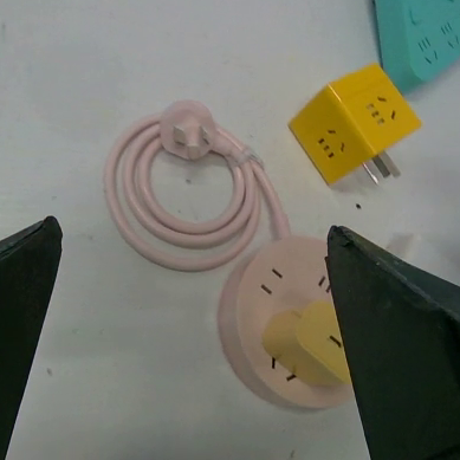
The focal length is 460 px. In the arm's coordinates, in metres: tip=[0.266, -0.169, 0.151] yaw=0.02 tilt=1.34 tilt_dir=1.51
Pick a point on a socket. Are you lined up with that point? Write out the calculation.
Socket: at (258, 289)
Where the gripper would land, going straight down: (114, 306)
Error right in the picture ≈ 0.078 m
Error up in the picture ≈ 0.011 m
Picture right, in the arm's axes = (cos(yaw), sin(yaw)) = (cos(0.02), sin(0.02)) = (1.000, 0.020)
Picture up, in the arm's axes = (-sin(yaw), cos(yaw)) = (-0.020, 1.000)
Move = error right × picture right + error up × picture up = 0.078 × (1.000, 0.020) + 0.011 × (-0.020, 1.000) = (0.078, 0.013) m
New position = tip + move = (0.266, -0.169) + (0.078, 0.013) = (0.344, -0.156) m
Distance to move = √(0.078² + 0.013²) = 0.079 m
Lined up (within 0.02 m)? 0.079 ≥ 0.02, so no
